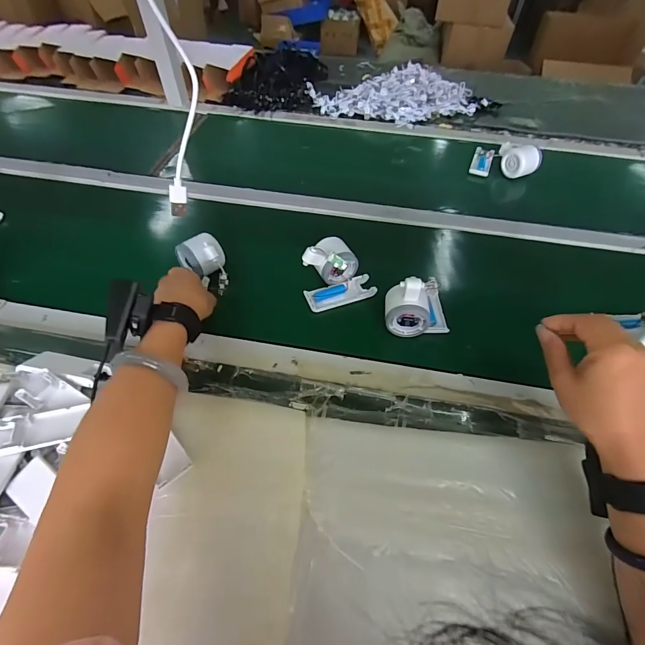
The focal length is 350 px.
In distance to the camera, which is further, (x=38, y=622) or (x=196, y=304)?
(x=196, y=304)

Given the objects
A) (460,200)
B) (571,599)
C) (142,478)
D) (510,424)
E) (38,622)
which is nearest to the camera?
(38,622)

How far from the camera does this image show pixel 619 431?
27.7cm

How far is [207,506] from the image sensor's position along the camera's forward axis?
1.144 ft

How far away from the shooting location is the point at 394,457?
39.3 centimetres

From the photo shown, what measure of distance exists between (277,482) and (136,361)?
0.187 metres

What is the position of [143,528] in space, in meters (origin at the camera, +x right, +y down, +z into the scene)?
(-0.132, 0.152, 0.259)

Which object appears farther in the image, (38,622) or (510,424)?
(510,424)

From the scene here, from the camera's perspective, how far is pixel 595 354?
0.294 metres

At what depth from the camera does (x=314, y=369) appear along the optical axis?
45.4cm

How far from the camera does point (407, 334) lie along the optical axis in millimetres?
486

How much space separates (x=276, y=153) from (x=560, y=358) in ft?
2.377

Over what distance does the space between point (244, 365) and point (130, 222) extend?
44.9 cm

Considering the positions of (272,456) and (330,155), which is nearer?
(272,456)

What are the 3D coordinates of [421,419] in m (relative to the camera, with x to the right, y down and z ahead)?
(0.118, 0.115, 0.417)

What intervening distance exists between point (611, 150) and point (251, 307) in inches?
35.88

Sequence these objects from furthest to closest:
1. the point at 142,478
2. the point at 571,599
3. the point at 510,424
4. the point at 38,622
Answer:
the point at 510,424 > the point at 571,599 > the point at 142,478 > the point at 38,622

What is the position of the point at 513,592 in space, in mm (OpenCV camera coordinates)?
(173, 244, 318)

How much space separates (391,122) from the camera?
863 mm

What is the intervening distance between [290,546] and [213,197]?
521mm

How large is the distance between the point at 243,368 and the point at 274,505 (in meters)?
0.167

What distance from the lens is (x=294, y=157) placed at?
81.5 centimetres

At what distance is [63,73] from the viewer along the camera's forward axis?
98.2 centimetres
